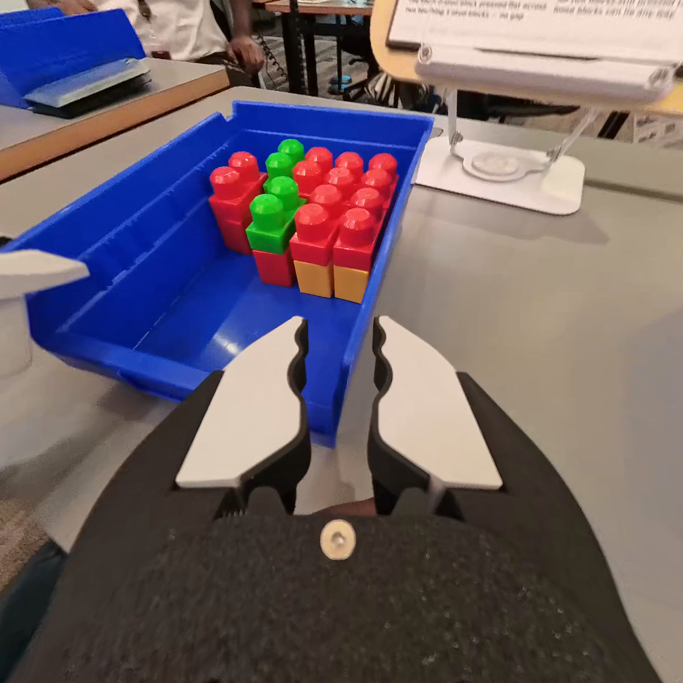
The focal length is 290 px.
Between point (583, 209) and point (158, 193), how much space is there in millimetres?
466

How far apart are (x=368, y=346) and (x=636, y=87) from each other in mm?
300

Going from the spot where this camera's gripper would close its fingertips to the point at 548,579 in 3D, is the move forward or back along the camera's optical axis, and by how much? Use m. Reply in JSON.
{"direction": "back", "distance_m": 0.095}

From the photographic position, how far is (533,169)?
398 mm

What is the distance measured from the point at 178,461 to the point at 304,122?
344 mm

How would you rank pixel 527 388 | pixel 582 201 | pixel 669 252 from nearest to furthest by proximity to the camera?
1. pixel 527 388
2. pixel 669 252
3. pixel 582 201

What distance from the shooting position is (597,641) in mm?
40

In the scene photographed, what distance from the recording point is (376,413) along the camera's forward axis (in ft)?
0.258

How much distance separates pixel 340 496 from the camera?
6.98 inches

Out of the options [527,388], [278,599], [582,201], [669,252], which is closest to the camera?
[278,599]

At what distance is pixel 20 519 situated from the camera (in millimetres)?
832

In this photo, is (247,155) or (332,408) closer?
(332,408)

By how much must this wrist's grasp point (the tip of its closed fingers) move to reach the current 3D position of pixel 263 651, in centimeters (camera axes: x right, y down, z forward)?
(-1.0, 5.1, -10.5)

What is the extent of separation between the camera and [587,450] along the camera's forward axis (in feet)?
0.617

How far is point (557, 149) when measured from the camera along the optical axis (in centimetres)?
37.6

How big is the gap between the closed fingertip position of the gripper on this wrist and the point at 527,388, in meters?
0.164

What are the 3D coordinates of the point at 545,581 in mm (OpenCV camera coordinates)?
(32, 37, 45)

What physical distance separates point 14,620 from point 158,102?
807 mm

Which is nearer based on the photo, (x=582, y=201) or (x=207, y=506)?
(x=207, y=506)

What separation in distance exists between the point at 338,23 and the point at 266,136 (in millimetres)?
2584

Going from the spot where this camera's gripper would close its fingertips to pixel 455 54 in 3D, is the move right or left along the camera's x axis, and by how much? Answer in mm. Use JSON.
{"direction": "right", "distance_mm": 108}

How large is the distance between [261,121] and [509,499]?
38.4 cm

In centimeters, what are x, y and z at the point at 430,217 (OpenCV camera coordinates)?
(10.9, -15.1, 35.1)

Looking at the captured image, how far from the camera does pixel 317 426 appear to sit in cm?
15.4

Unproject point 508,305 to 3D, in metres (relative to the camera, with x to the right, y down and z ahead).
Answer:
(0.154, -0.034, 0.264)

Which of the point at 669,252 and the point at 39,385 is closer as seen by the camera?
the point at 39,385

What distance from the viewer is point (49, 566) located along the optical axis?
260 mm
